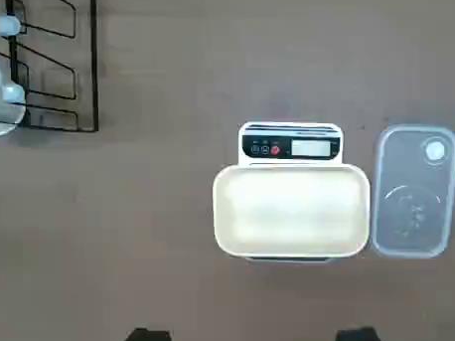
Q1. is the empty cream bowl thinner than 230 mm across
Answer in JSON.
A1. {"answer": true}

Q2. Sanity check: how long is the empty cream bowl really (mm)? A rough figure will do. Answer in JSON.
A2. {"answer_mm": 199}

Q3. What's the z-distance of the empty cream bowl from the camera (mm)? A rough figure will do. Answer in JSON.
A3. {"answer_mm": 543}

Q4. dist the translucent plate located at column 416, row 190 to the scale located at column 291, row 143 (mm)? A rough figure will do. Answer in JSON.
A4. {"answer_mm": 195}

